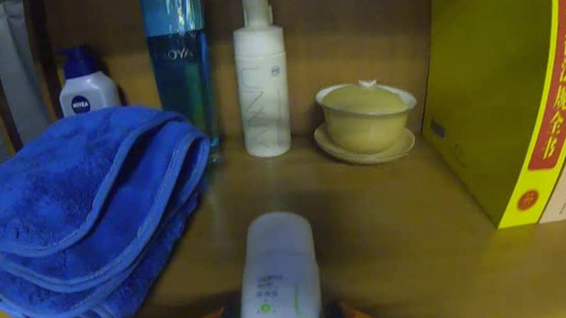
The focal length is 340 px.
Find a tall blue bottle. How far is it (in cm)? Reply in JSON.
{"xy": [179, 60], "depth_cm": 25.7}
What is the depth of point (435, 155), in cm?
29.2
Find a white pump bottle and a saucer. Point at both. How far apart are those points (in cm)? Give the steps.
White pump bottle: pixel (261, 70), depth ≈ 27.1 cm
Saucer: pixel (378, 157), depth ≈ 27.7 cm
Offset across the image ≈ 12.7 cm
Depth offset = 27.7 - 27.1 = 0.6 cm
Distance = √(offset across the image² + depth offset²) = √(12.7² + 0.6²) = 12.7 cm
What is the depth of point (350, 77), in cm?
30.3
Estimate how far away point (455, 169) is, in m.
0.265
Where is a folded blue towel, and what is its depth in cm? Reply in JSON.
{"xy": [83, 211], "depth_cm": 15.2}
